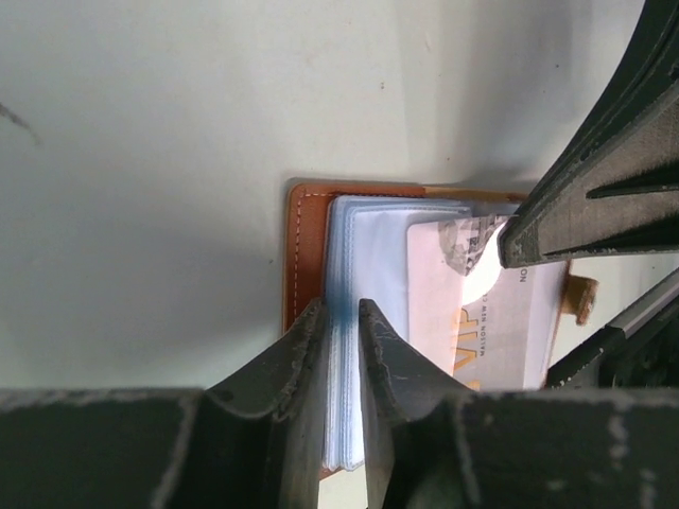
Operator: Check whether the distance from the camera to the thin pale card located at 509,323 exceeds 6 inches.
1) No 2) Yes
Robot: 2
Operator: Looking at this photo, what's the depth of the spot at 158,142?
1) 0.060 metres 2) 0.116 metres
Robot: 2
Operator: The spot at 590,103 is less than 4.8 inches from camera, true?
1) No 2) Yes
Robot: 1
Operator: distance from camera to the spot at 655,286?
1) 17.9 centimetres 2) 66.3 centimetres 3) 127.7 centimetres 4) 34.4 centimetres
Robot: 4
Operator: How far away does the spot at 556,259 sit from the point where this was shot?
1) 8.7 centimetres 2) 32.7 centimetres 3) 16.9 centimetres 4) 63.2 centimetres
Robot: 3
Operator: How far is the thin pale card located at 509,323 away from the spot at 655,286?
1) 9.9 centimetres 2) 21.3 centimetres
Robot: 2
